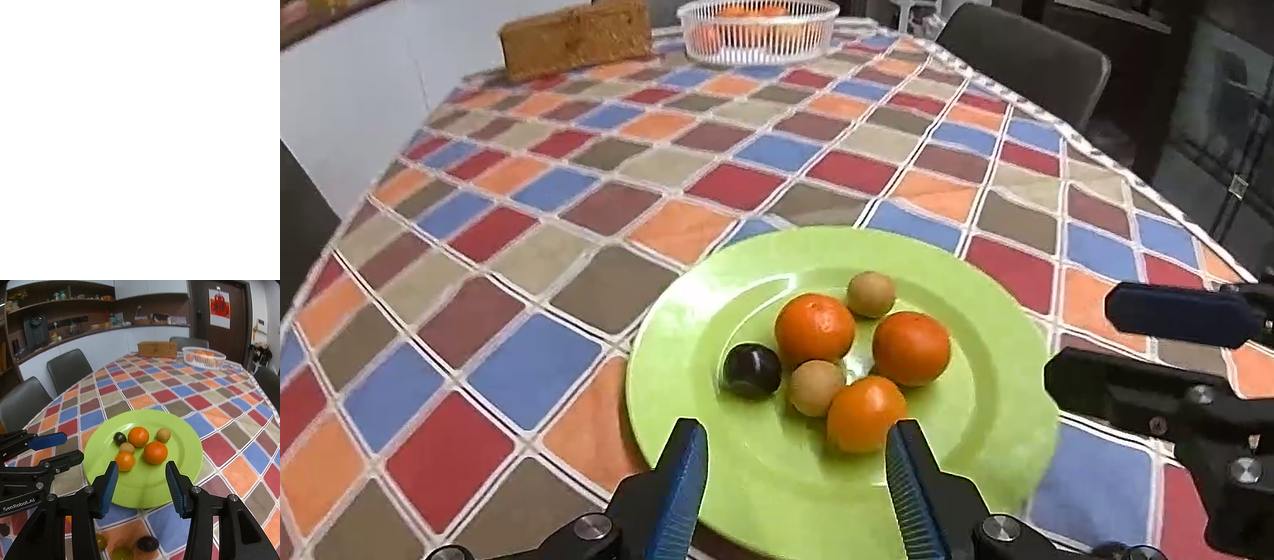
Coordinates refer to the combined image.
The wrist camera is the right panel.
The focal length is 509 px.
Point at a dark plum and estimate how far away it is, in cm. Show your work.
Pixel: (752, 370)
Endpoints: (723, 363), (781, 379)
Size in pixels = sqrt((781 - 723)**2 + (379 - 363)**2) = 60 px
Real size ~ 2.8 cm
Distance from the camera = focal length * real size / size in pixels = 509 * 2.8 / 60 = 23.8 cm
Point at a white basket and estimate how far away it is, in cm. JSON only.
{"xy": [758, 27], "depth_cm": 68.1}
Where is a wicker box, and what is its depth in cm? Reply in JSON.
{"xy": [573, 38], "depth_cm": 67.4}
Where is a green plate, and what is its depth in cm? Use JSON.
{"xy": [991, 426], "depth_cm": 22.5}
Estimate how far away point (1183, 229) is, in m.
0.40
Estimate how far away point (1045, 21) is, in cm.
156.1
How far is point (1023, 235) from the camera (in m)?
0.37
